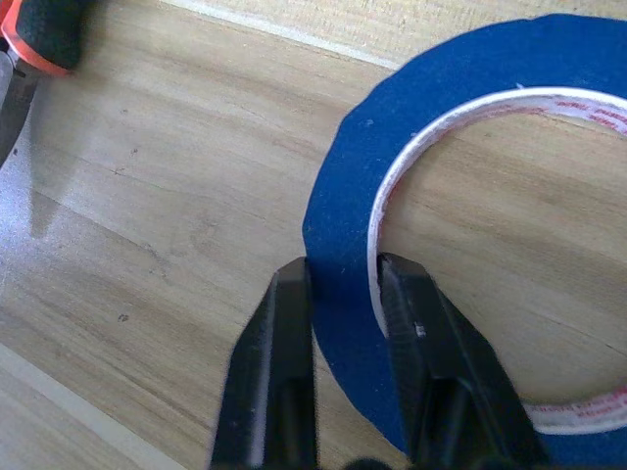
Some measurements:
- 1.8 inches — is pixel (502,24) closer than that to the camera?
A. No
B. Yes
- A. No
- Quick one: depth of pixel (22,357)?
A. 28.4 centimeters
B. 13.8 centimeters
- B. 13.8 centimeters
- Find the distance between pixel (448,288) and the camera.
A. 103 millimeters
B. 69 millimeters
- A. 103 millimeters
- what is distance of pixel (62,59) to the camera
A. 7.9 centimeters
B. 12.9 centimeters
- B. 12.9 centimeters
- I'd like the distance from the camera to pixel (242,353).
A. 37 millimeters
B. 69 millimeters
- B. 69 millimeters
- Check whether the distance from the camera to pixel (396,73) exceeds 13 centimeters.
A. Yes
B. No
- B. No
